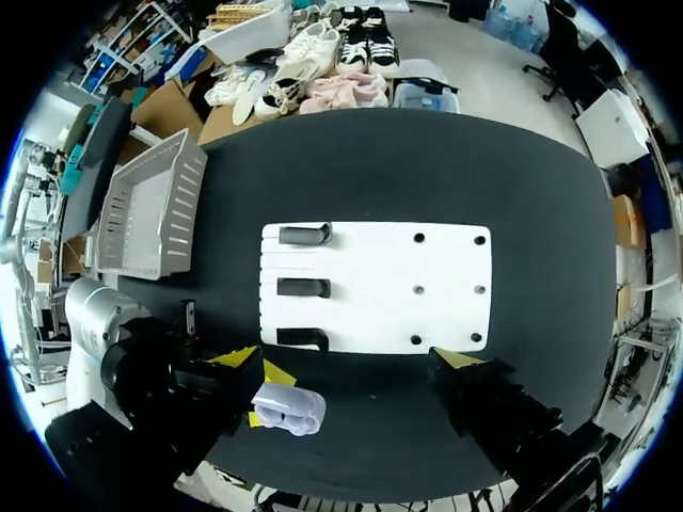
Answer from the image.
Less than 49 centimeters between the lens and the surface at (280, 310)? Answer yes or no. yes
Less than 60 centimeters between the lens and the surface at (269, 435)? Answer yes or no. yes
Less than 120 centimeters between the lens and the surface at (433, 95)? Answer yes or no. yes
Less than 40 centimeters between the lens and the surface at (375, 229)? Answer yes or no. yes
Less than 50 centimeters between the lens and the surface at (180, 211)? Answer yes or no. yes
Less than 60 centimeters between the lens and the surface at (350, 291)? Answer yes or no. yes
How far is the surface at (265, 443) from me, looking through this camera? 28.4 centimeters
